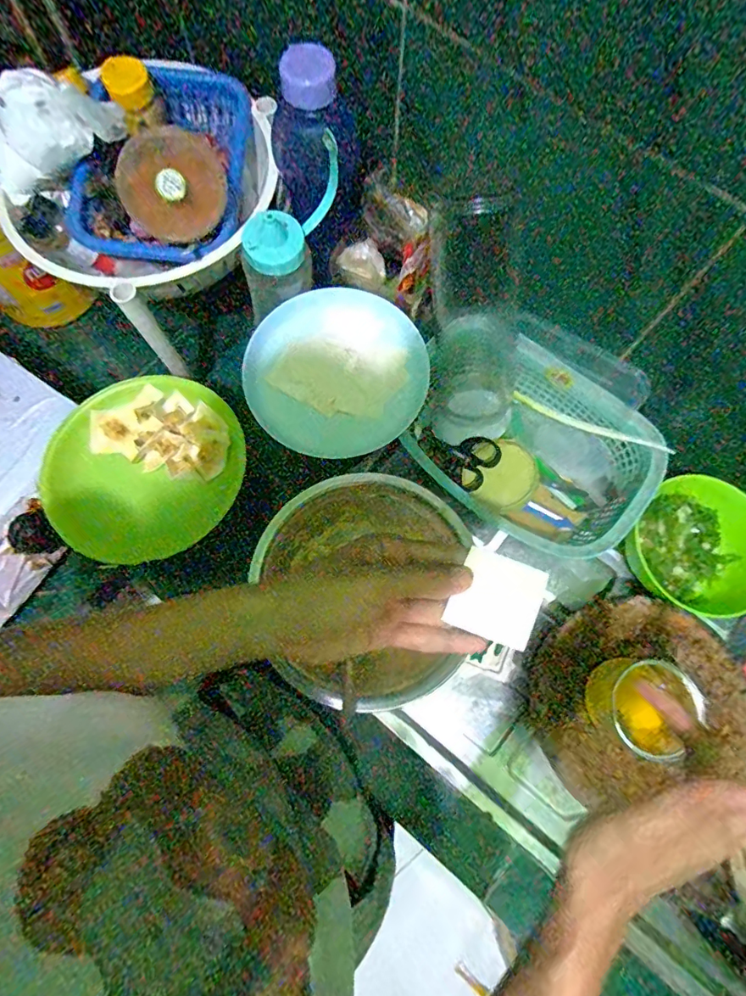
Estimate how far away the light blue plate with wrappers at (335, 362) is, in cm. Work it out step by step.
Edge pixels: (241, 373), (430, 373)
Real span ~ 19.1 cm
Span in the image = 430 - 241 = 189 px
Focal length ~ 500 px
Distance from the camera = focal length * real span / span in the image = 500 * 19.1 / 189 = 50.5 cm
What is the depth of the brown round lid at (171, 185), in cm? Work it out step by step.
Edge pixels: (171, 125), (171, 245)
Real span ~ 11.5 cm
Span in the image = 245 - 125 = 120 px
Distance from the camera = focal length * real span / span in the image = 500 * 11.5 / 120 = 47.9 cm
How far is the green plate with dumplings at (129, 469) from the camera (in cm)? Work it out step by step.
Edge pixels: (39, 470), (246, 469)
Real span ~ 21.9 cm
Span in the image = sqrt((246 - 39)**2 + (470 - 469)**2) = 207 px
Distance from the camera = focal length * real span / span in the image = 500 * 21.9 / 207 = 52.9 cm
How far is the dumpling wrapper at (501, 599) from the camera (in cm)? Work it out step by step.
Edge pixels: (448, 599), (532, 632)
Real span ~ 5.4 cm
Span in the image = sqrt((532 - 448)**2 + (632 - 599)**2) = 90 px
Distance from the camera = focal length * real span / span in the image = 500 * 5.4 / 90 = 30.0 cm
